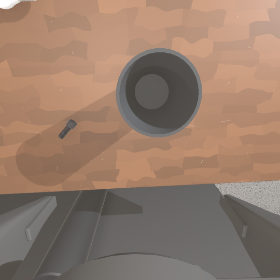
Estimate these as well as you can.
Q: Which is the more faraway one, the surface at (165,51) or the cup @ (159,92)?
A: The cup @ (159,92) is farther.
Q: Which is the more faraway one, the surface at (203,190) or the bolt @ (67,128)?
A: The surface at (203,190) is farther.
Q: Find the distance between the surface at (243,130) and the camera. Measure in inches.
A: Roughly 10 in from the viewpoint.
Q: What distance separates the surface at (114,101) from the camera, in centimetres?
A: Roughly 24 cm.
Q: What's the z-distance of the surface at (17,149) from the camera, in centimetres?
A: Close to 26 cm.
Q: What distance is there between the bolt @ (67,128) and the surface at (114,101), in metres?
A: About 0.08 m apart.
